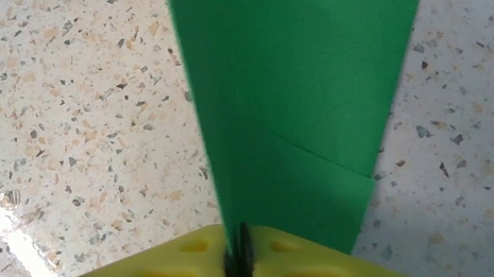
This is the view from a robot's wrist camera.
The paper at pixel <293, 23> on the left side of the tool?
nope
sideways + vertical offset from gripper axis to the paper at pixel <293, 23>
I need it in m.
right: 0.018 / up: 0.033
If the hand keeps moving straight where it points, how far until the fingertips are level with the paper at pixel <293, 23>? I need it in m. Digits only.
0.059
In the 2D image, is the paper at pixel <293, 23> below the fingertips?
nope
